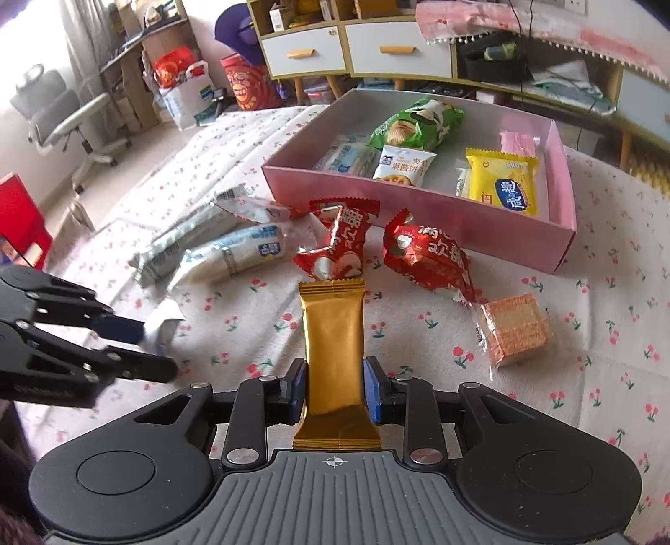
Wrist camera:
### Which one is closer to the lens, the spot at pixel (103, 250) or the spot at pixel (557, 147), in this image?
spot at pixel (557, 147)

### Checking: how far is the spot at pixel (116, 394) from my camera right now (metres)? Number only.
0.194

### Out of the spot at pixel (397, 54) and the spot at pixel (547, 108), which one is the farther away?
spot at pixel (397, 54)

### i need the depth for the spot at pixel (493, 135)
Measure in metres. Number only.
0.301

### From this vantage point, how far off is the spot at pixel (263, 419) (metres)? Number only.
0.072

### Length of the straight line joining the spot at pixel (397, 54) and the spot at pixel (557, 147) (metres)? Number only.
0.876

